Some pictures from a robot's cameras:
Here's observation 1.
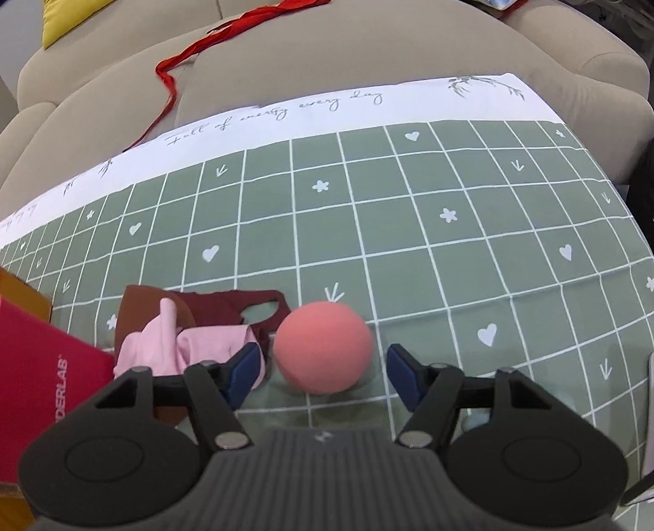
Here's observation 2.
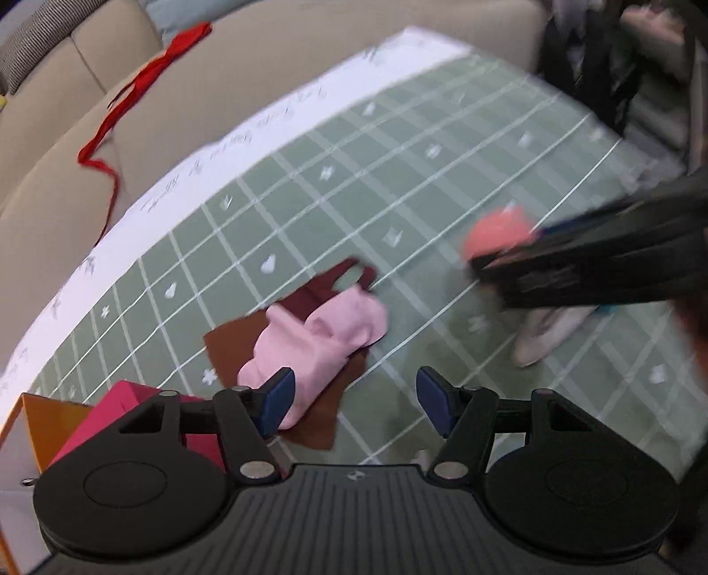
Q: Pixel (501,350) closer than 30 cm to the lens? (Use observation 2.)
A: Yes
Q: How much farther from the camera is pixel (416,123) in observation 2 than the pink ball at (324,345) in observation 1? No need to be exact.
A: 19 cm
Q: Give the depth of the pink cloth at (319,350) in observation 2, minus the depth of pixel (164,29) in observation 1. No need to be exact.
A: -47 cm
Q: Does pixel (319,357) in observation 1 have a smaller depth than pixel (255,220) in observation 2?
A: Yes
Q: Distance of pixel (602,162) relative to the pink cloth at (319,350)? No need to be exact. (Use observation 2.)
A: About 35 cm
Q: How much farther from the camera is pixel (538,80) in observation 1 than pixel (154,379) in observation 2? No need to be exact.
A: 12 cm
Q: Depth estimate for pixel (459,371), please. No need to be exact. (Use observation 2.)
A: About 22 cm
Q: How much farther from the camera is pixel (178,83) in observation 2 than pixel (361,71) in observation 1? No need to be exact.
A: 7 cm
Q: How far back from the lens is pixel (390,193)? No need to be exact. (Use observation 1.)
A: About 25 cm
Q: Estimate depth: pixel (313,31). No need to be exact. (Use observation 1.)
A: About 45 cm
